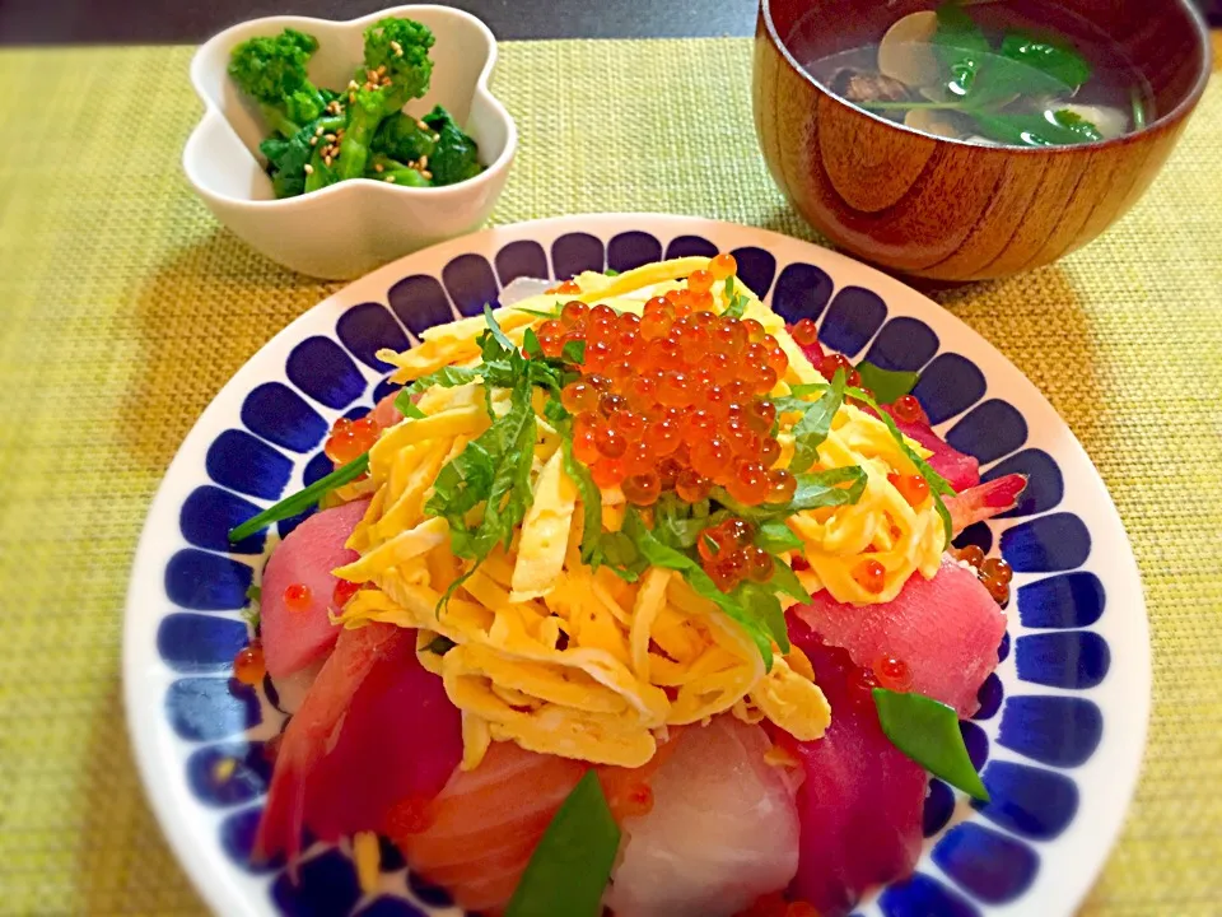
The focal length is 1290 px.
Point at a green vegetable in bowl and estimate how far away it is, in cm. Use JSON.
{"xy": [351, 115], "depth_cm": 37.2}
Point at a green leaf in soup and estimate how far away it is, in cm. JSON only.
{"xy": [1038, 127], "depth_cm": 36.6}
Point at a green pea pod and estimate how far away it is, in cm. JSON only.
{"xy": [929, 738], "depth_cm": 27.0}
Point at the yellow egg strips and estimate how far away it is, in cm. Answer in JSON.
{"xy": [584, 615], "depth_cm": 26.3}
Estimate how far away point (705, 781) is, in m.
0.267
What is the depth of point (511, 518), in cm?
26.3
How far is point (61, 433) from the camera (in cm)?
33.7
